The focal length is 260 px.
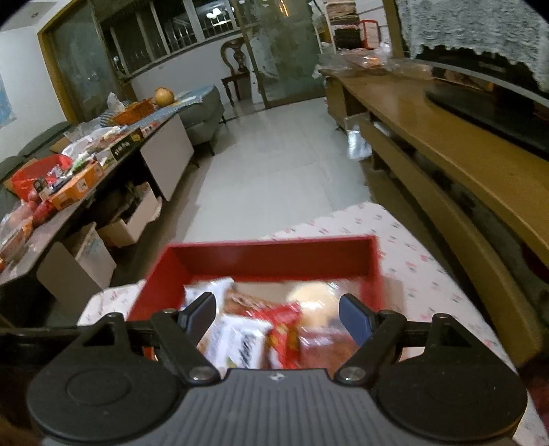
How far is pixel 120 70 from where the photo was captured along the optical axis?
9.057 feet

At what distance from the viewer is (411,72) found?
65.7 centimetres

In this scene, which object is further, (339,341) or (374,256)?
(374,256)

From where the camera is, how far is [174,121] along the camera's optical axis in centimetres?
124.6

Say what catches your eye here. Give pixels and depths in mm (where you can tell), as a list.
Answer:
- red box (271, 256): 312 mm
- red packet (287, 333): 224 mm
- long wooden cabinet (446, 144): 291 mm
- sofa (202, 110): 1393 mm
- cluttered low table (69, 182)
- chair (237, 79): 2889 mm

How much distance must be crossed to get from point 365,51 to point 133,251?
1.15m

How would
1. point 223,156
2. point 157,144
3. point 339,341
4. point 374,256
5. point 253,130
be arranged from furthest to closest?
1. point 253,130
2. point 223,156
3. point 157,144
4. point 374,256
5. point 339,341

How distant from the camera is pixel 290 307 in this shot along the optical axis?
9.50 inches

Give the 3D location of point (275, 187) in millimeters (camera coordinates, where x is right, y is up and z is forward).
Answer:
(-7, 219, 1100)

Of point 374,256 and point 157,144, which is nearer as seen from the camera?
point 374,256

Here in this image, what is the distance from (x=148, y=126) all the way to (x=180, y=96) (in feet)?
2.93

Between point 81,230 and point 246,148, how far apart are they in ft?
3.84

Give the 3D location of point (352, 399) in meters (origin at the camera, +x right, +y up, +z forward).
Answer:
(0.017, -0.036, 0.047)

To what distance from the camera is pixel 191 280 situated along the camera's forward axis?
14.80 inches

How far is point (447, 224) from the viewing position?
1.048 feet

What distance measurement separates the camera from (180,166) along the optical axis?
123.5 centimetres

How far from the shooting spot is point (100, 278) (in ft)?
2.02

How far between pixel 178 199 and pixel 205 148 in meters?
0.70
